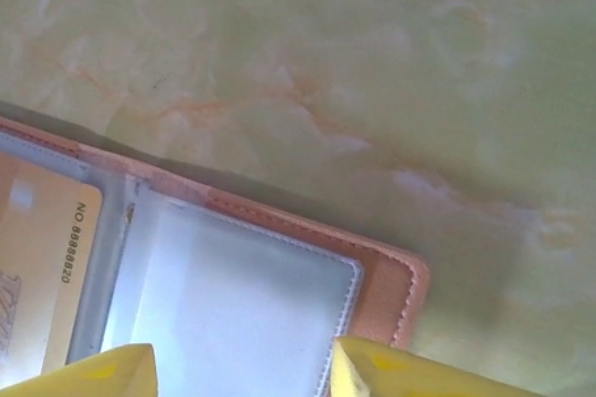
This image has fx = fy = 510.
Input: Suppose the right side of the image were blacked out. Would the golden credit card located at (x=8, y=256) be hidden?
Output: no
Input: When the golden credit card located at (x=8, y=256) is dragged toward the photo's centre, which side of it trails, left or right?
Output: left
